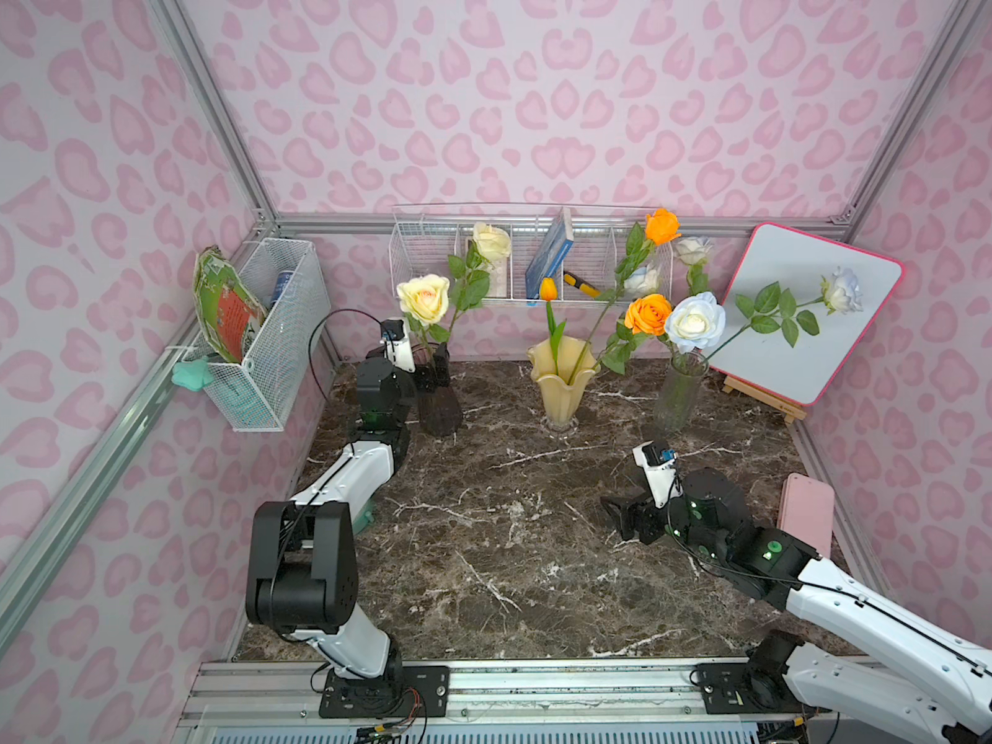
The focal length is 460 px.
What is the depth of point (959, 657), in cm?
43.4
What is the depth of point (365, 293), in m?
1.118
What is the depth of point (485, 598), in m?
0.849
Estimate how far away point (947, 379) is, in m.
0.790
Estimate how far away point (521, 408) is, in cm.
113.0
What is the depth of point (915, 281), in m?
0.841
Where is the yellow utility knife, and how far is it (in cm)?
(573, 279), 99.8 cm
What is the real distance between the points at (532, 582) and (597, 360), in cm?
43.5
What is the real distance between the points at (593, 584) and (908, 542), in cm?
59.1
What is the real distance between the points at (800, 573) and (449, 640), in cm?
57.1
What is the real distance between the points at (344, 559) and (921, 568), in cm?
97.1
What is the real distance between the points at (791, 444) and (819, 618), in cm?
62.6
